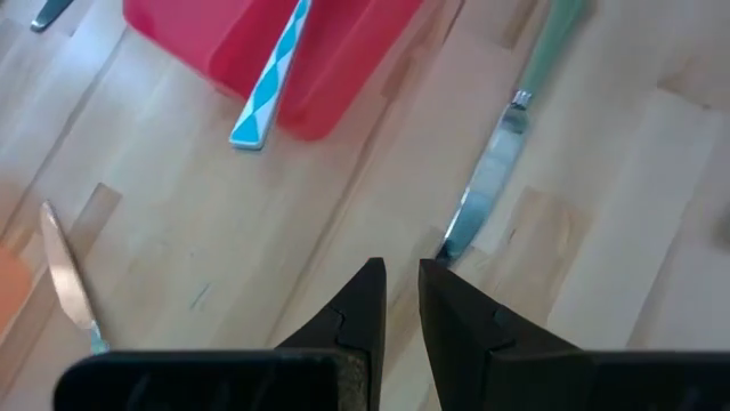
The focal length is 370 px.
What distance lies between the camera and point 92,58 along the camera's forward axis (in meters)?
0.278

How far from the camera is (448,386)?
0.080 metres

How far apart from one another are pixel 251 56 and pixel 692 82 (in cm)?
28.7

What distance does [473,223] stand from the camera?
228 mm

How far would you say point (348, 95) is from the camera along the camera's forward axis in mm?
249

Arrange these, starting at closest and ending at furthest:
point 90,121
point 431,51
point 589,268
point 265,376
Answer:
point 265,376, point 589,268, point 431,51, point 90,121

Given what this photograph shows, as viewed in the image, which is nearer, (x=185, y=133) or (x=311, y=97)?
(x=311, y=97)

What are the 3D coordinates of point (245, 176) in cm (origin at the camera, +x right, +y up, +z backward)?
(-8.3, 2.2, -25.0)

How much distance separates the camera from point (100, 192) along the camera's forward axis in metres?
0.260

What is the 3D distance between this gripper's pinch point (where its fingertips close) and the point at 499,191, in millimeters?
142

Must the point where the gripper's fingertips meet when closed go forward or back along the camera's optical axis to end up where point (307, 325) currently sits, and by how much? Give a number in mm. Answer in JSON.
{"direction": "back", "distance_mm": 44}

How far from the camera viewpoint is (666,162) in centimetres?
22.0

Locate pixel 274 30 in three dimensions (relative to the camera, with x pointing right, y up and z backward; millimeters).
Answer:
(-67, 128, -264)

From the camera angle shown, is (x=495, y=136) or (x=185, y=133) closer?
(x=495, y=136)

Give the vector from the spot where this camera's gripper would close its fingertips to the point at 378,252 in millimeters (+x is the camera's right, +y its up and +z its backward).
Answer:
(-4, -8, -122)

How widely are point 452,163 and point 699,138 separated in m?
0.147

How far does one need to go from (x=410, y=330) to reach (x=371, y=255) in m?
0.051

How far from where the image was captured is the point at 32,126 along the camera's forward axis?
275 millimetres

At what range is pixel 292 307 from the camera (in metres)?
0.232

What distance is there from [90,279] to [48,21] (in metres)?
0.207

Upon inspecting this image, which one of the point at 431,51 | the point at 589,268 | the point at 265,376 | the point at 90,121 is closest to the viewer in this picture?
the point at 265,376

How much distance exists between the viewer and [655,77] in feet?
0.750

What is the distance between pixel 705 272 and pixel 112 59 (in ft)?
1.374

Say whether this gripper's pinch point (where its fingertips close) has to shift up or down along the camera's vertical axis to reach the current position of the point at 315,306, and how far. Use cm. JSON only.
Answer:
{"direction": "down", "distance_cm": 4.2}

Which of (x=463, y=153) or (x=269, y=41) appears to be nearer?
(x=463, y=153)

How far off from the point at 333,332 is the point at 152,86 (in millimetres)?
279

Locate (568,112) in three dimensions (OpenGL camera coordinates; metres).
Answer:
(0.126, 0.061, -0.231)
